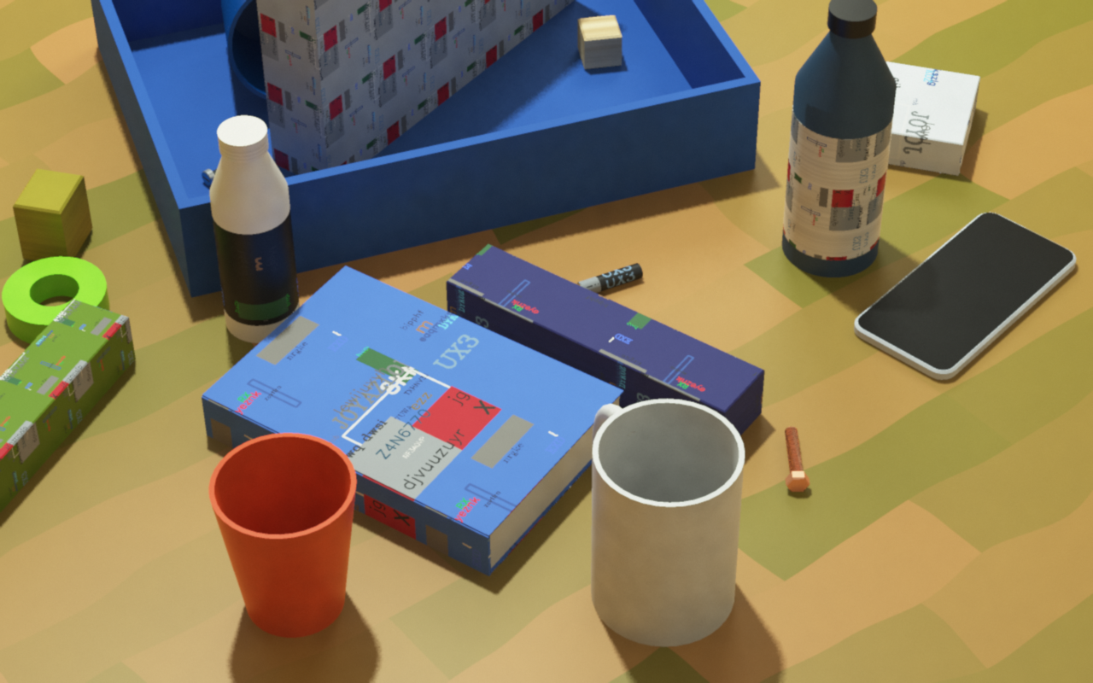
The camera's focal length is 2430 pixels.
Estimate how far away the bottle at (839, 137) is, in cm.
154.6
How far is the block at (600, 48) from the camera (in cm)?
178.5
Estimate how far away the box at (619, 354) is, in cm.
155.8
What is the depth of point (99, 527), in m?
1.439
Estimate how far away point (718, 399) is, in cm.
146.2
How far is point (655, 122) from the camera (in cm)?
162.9
